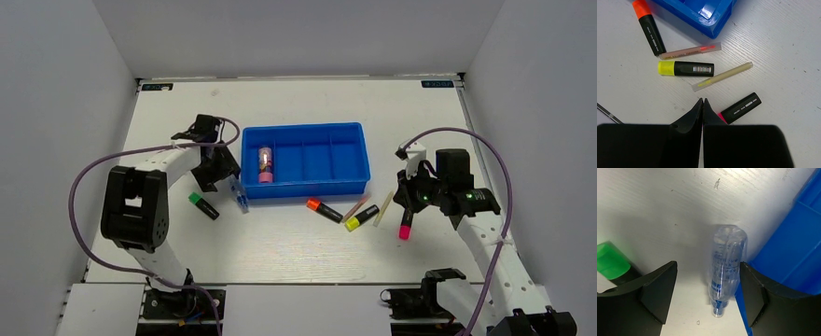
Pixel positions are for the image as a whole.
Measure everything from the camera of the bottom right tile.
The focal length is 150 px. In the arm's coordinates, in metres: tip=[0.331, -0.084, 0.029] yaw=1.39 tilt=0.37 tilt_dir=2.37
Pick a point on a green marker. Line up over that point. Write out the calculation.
Green marker: at (611, 263)
Going straight down, the gripper lands at: (704, 254)
Gap right in the image ≈ -0.090 m
Gap up in the image ≈ 0.010 m (measured in the arm's xy plane; from this camera angle, the point appears below the landing spot)
Image right, in the arm's axes = (cos(yaw), sin(yaw)) = (cos(1.39), sin(1.39)) = (0.180, 0.984)
Image up, in the arm's axes = (-sin(yaw), cos(yaw)) = (-0.984, 0.180)
Move = gap right * image right + gap up * image up = -0.090 * (0.180, 0.984) + 0.010 * (-0.984, 0.180) = (-0.026, -0.087) m
New position = tip + move = (0.331, -0.084) + (-0.026, -0.087) = (0.305, -0.171) m
Distance to move = sqrt((-0.026)^2 + (-0.087)^2) = 0.091 m
Lined up to begin with (within 0.02 m)? 0.091 >= 0.02, so no
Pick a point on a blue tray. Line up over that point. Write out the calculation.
Blue tray: at (804, 247)
Going straight down, the gripper lands at: (704, 254)
Gap right in the image ≈ 0.078 m
Gap up in the image ≈ 0.030 m
Image right, in the arm's axes = (cos(yaw), sin(yaw)) = (cos(1.39), sin(1.39)) = (0.180, 0.984)
Image up, in the arm's axes = (-sin(yaw), cos(yaw)) = (-0.984, 0.180)
Move = gap right * image right + gap up * image up = 0.078 * (0.180, 0.984) + 0.030 * (-0.984, 0.180) = (-0.015, 0.082) m
New position = tip + move = (0.331, -0.084) + (-0.015, 0.082) = (0.316, -0.002) m
Distance to move = sqrt((-0.015)^2 + 0.082^2) = 0.083 m
Lined up to begin with (within 0.02 m)? 0.083 >= 0.02, so no
